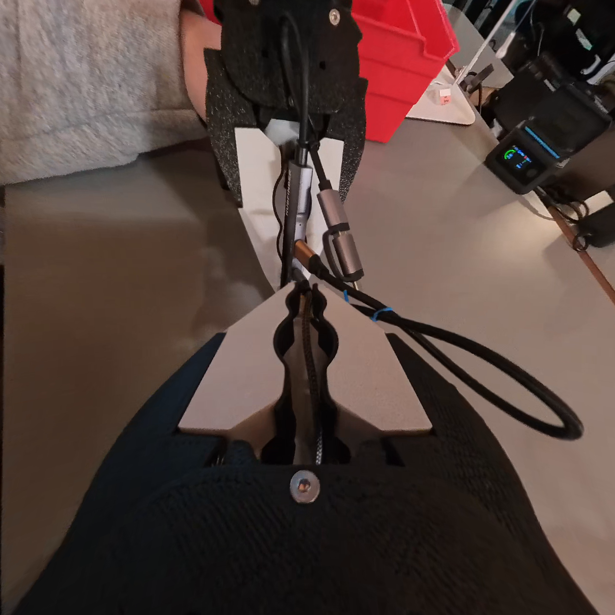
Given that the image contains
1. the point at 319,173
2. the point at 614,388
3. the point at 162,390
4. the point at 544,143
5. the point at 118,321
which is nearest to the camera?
the point at 162,390

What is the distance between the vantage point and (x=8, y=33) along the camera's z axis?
0.151 meters

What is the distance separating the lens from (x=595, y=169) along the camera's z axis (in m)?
0.382

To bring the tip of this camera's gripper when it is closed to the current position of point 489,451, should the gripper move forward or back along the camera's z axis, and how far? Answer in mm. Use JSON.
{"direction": "back", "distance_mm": 94}

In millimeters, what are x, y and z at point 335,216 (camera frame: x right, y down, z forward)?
(15, -48, 136)

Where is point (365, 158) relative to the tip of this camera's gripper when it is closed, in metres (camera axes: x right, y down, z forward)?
(0.069, -0.163, 0.151)

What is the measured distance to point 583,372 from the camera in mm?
268

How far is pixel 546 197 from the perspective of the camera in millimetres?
358

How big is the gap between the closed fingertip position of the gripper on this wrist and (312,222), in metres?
0.043

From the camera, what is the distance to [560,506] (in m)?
0.209

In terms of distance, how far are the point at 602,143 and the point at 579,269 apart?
20.6 cm

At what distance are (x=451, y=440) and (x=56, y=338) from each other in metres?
0.218

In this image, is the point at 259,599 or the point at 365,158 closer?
the point at 259,599

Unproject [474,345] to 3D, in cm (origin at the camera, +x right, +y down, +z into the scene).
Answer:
(6.6, 1.5, 10.1)

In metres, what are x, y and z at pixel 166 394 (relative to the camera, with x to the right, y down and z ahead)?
(-0.040, 0.025, 0.073)

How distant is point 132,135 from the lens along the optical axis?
0.195m

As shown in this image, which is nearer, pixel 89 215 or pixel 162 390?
pixel 162 390

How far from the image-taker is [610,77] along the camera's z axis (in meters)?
2.438

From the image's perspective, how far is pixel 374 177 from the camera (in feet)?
0.968

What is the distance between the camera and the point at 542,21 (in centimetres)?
159.5

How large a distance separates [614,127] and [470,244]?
1.041ft

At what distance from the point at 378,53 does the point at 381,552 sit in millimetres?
323

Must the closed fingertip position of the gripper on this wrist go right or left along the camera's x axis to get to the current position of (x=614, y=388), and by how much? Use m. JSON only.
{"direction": "right", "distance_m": 0.323}

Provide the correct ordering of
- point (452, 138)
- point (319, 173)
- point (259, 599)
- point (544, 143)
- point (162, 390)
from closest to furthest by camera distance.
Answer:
point (259, 599), point (162, 390), point (319, 173), point (544, 143), point (452, 138)

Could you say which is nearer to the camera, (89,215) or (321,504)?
(321,504)

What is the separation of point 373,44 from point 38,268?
311mm
